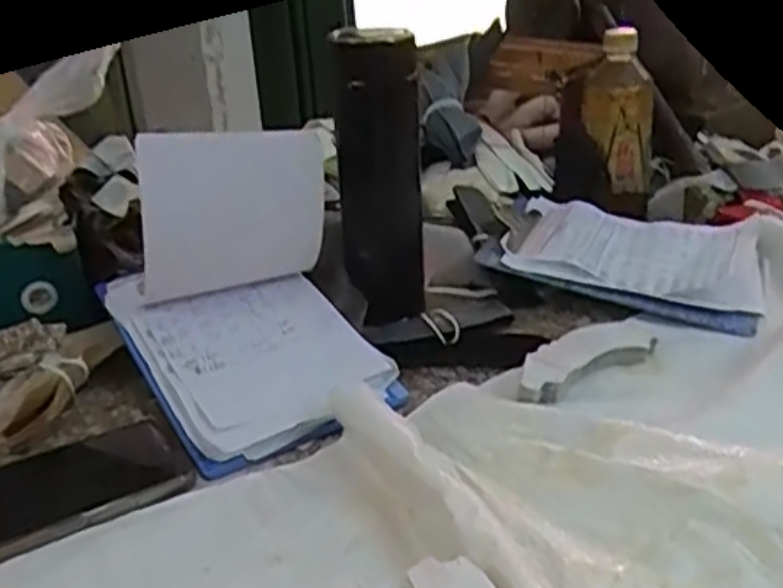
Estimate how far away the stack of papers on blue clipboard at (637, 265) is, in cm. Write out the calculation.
Opposite edges: (478, 249), (763, 305)
True span: about 24.9 cm
Apparent span = sqrt((763 - 478)^2 + (305 - 249)^2) = 290 px
Focal length: about 830 px
Distance = focal length * true span / apparent span = 830 * 24.9 / 290 = 71.3 cm
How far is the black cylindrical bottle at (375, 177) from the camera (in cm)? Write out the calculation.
Opposite edges: (368, 28), (389, 324)
True span: about 23.4 cm
Apparent span = sqrt((389 - 368)^2 + (324 - 28)^2) = 297 px
Distance = focal length * true span / apparent span = 830 * 23.4 / 297 = 65.4 cm
